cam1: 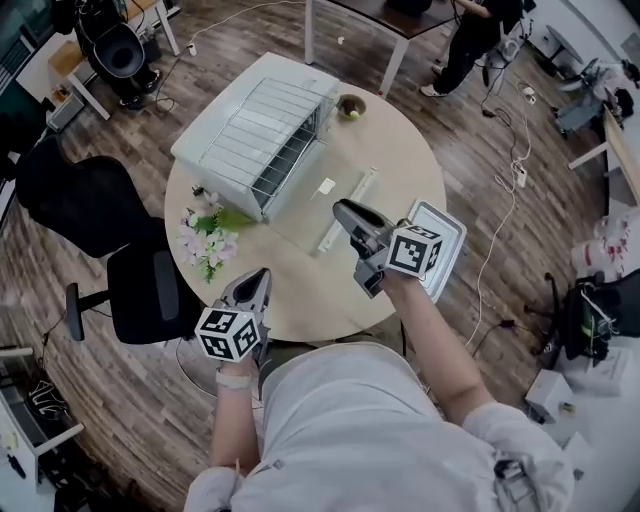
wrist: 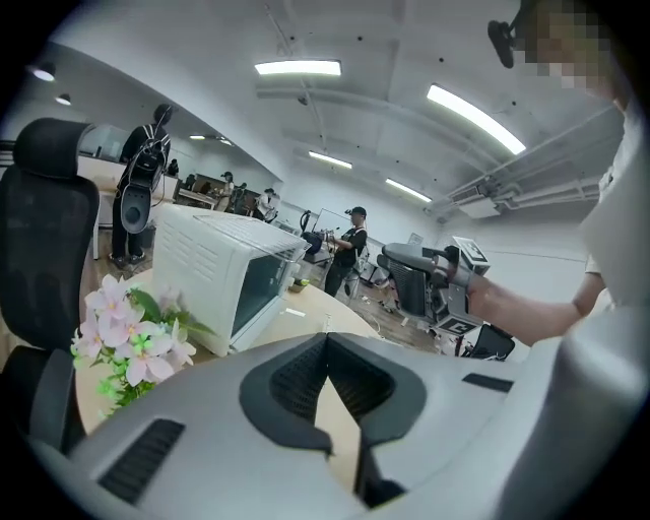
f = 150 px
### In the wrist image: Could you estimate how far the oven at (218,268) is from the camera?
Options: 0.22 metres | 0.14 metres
0.22 metres

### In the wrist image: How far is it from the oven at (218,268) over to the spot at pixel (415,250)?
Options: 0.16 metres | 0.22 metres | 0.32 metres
0.32 metres

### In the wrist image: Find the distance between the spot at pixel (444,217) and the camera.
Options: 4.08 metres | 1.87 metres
4.08 metres

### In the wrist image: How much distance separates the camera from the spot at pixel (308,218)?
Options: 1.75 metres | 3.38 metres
1.75 metres

